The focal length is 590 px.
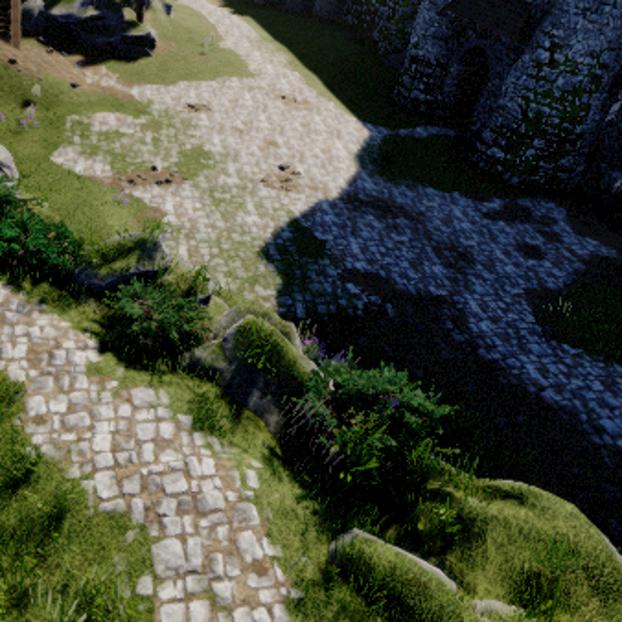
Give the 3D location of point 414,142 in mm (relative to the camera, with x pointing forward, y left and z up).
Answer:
(28792, -4747, 8078)

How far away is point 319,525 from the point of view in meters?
8.61

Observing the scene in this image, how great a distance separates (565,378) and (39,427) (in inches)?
519

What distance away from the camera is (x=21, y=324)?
33.2 ft

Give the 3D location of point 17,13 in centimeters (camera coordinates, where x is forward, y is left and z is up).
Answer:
(2500, 1346, 1362)

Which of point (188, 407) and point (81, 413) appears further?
point (188, 407)

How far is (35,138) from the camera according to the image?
21.0m

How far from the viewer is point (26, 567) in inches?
273

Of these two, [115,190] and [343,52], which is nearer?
[115,190]

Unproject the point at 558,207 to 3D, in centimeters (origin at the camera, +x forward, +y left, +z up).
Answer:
(2576, -996, 434)

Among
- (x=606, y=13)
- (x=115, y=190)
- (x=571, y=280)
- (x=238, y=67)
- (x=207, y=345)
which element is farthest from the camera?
(x=238, y=67)

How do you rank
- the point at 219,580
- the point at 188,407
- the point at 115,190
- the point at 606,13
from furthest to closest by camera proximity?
the point at 606,13
the point at 115,190
the point at 188,407
the point at 219,580

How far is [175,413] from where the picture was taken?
9361 mm

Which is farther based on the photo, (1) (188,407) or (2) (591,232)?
(2) (591,232)

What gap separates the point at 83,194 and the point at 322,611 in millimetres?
14891

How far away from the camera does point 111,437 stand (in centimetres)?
864

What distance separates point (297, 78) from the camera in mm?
32937

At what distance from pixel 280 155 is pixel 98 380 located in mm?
16255

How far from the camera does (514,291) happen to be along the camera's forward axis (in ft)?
64.0

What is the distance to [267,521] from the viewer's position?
836cm

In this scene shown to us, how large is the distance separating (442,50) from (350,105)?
17.5 feet

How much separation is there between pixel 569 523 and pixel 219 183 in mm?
15656

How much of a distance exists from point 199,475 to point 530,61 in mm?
23421
